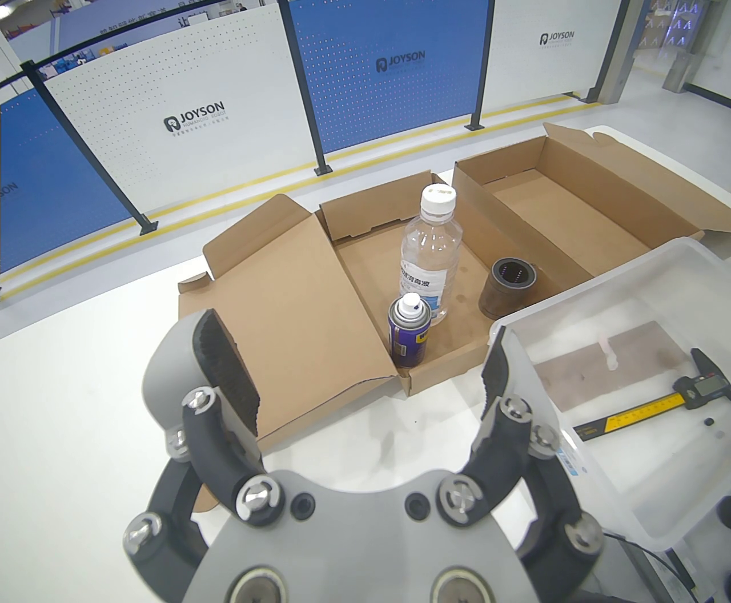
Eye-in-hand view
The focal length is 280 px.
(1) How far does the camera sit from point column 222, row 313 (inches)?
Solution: 16.2 in.
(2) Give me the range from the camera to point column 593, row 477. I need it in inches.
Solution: 7.2 in.
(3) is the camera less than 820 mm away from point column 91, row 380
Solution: Yes.
